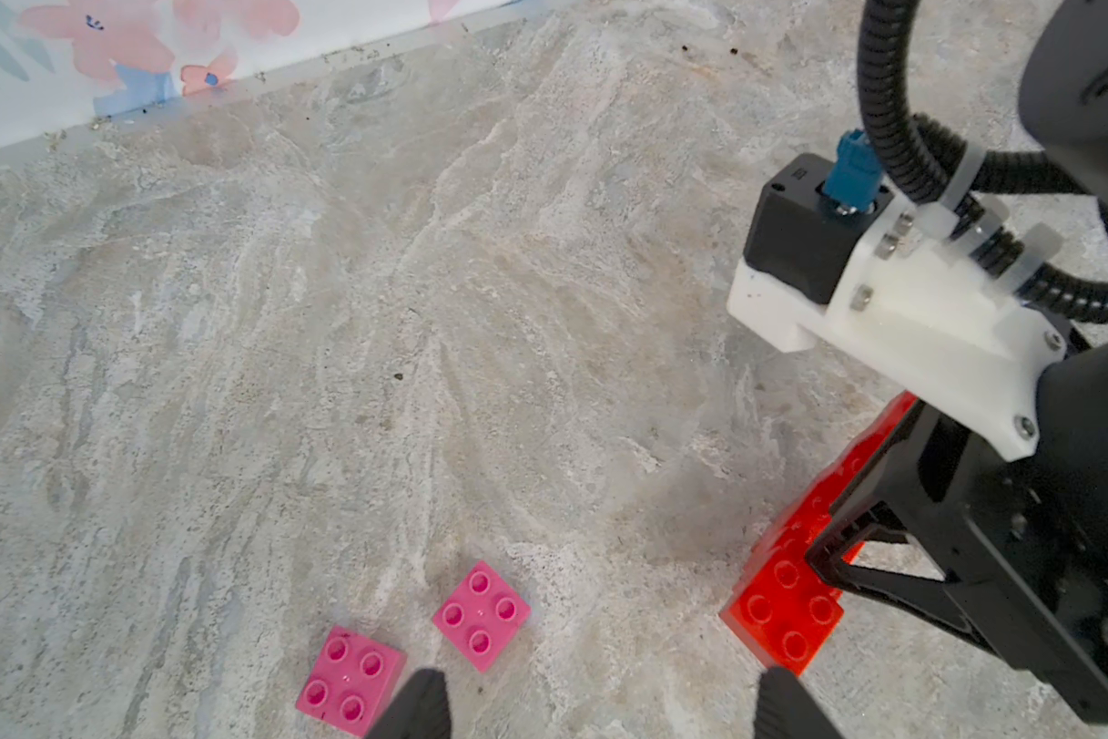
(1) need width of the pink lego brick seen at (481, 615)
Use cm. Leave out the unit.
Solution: 3.1
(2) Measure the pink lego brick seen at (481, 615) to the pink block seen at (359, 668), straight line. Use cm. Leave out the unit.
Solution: 5.2
